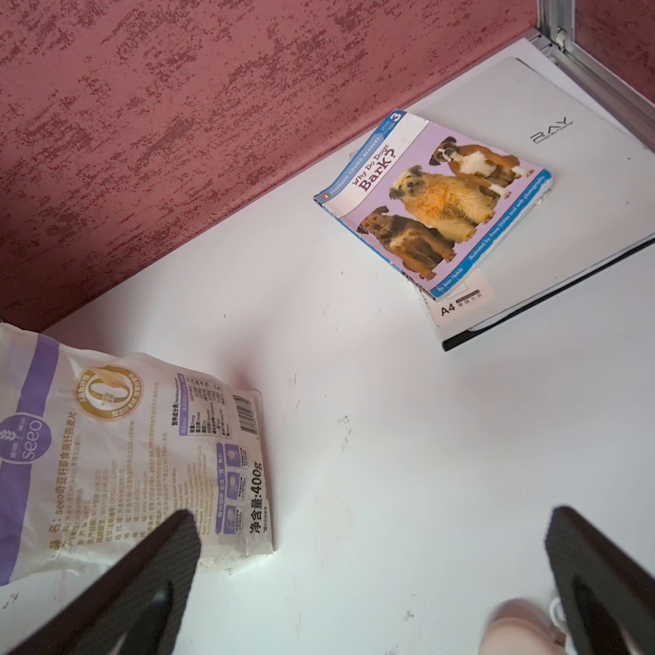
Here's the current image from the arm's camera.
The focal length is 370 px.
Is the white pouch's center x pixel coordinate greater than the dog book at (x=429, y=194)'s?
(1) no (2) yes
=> 1
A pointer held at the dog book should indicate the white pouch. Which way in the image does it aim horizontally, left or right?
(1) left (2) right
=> 1
